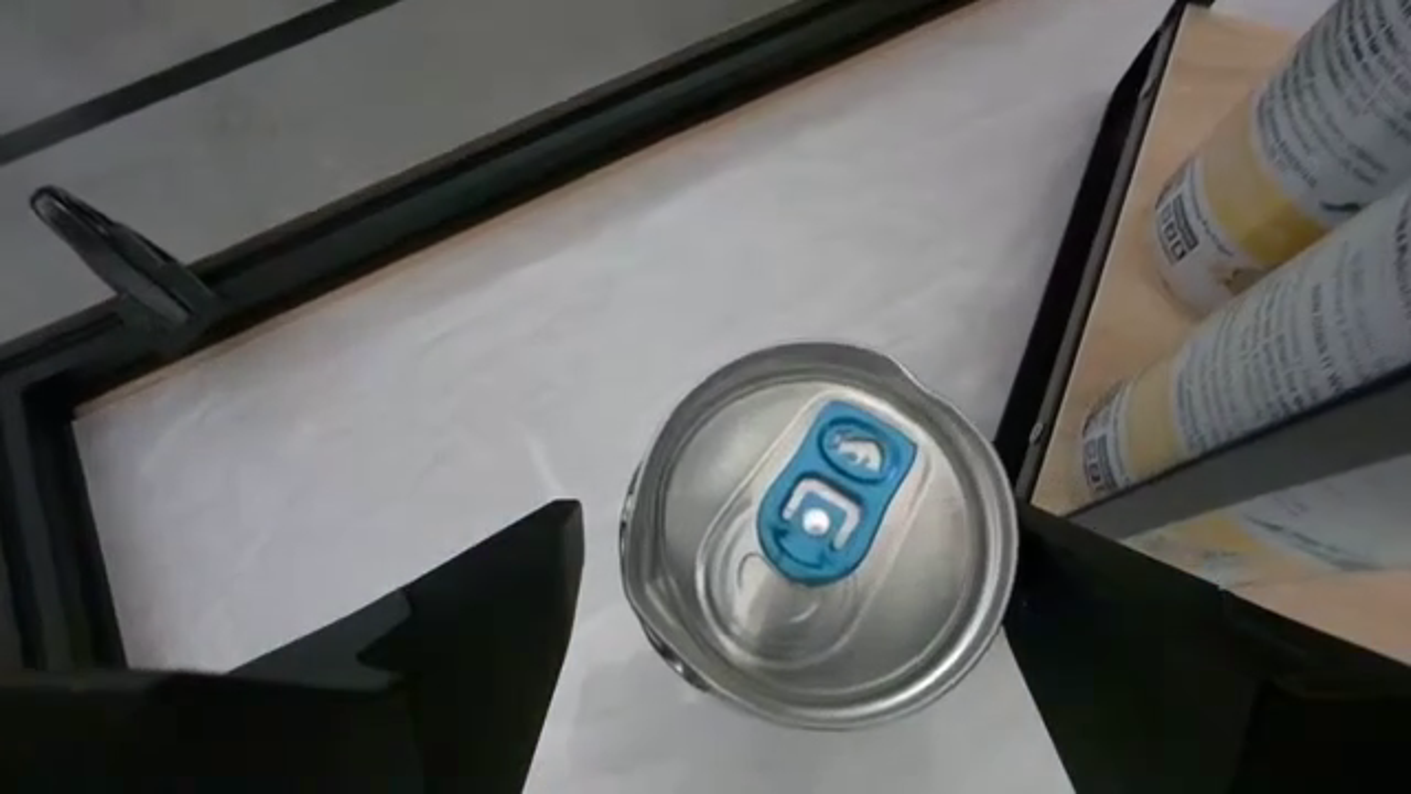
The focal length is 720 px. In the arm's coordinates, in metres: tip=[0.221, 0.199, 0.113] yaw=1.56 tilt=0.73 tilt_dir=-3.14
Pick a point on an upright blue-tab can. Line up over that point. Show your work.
Upright blue-tab can: pixel (821, 530)
Spot straight below the gripper: (777, 527)
Error right in the picture ≈ 0.004 m
Error up in the picture ≈ -0.005 m
Picture right, in the arm's axes = (cos(yaw), sin(yaw)) = (cos(1.56), sin(1.56)) = (0.011, 1.000)
Picture up, in the arm's axes = (-sin(yaw), cos(yaw)) = (-1.000, 0.011)
Move = error right × picture right + error up × picture up = 0.004 × (0.011, 1.000) + (-0.005) × (-1.000, 0.011) = (0.005, 0.004) m
New position = tip + move = (0.221, 0.199) + (0.005, 0.004) = (0.226, 0.203) m
Length of the move = √(0.005² + 0.004²) = 0.006 m
Already lined up (within 0.02 m)? 0.006 < 0.02, so yes
